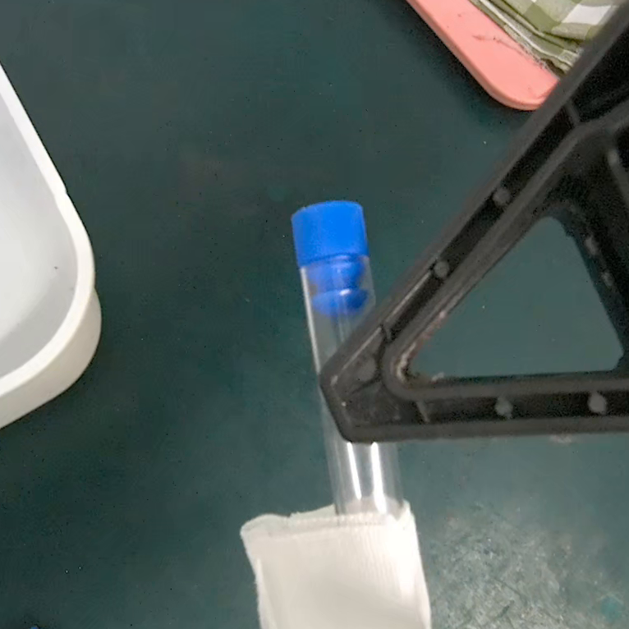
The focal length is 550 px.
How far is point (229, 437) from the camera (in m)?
0.279
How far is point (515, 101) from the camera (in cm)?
34.9
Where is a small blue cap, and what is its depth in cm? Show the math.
Location: (326, 224)
Edges: (294, 237), (365, 225)
Apparent size = sqrt((365 - 294)^2 + (237 - 225)^2) = 72 px
Physical size ≈ 1.5 cm
Depth = focal length * physical size / apparent size = 550 * 1.5 / 72 = 11.5 cm
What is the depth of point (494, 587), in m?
0.282
